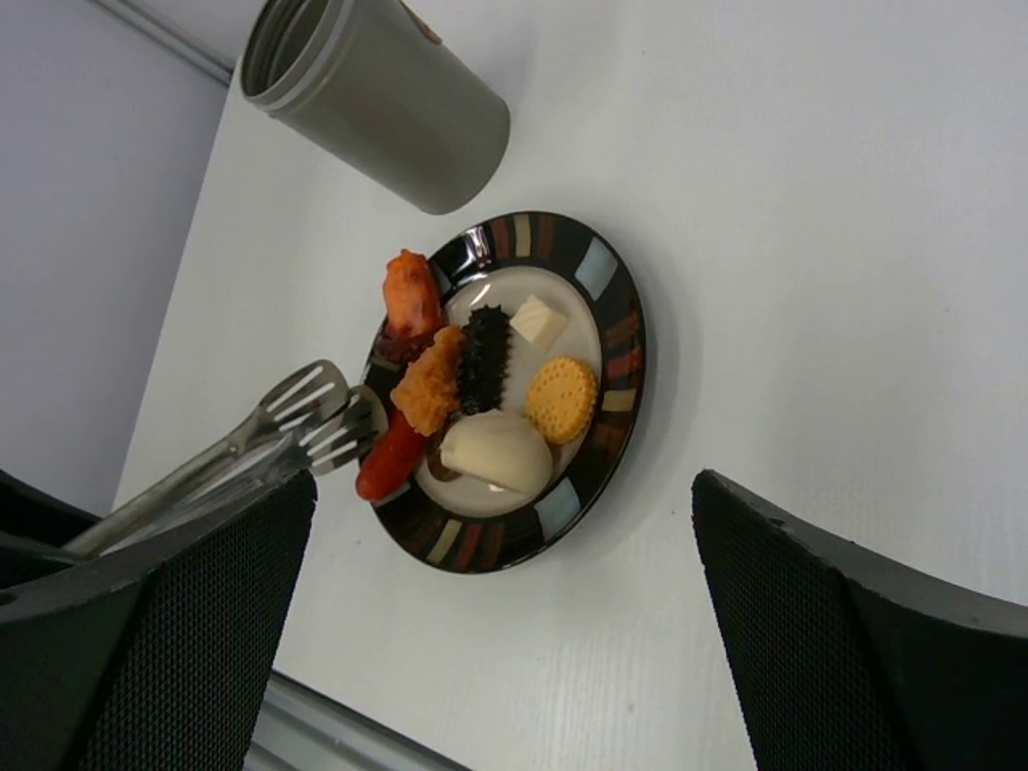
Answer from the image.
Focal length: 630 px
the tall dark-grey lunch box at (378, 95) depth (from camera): 39 centimetres
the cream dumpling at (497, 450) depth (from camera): 32 centimetres
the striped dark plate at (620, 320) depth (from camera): 34 centimetres
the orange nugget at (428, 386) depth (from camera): 37 centimetres
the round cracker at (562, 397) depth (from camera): 34 centimetres
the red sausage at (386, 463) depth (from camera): 39 centimetres
